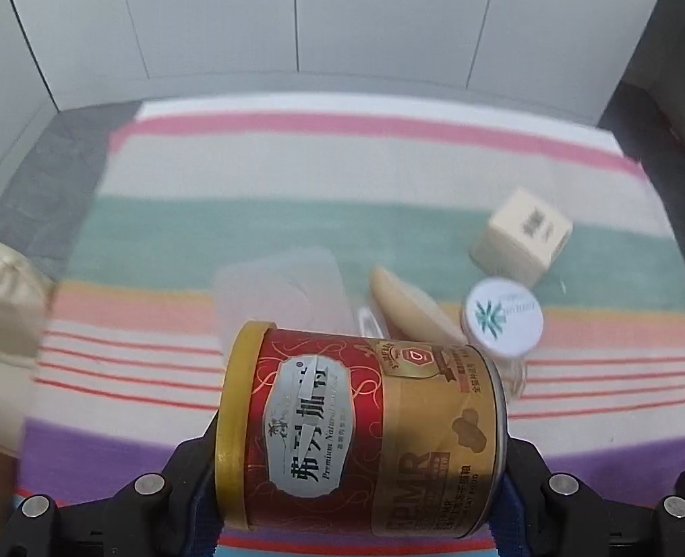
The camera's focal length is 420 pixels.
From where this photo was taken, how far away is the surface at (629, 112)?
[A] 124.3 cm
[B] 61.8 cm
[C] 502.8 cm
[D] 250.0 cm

[A] 124.3 cm

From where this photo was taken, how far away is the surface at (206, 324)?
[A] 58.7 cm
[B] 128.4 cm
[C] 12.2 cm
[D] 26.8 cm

[D] 26.8 cm

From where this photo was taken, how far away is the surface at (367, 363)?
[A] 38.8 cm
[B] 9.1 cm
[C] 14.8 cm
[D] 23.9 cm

[B] 9.1 cm

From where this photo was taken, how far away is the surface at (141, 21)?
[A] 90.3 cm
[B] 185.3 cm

[A] 90.3 cm

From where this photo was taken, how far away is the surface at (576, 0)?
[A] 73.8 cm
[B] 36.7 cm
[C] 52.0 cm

[A] 73.8 cm

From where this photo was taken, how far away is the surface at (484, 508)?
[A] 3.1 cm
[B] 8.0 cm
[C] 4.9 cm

[B] 8.0 cm

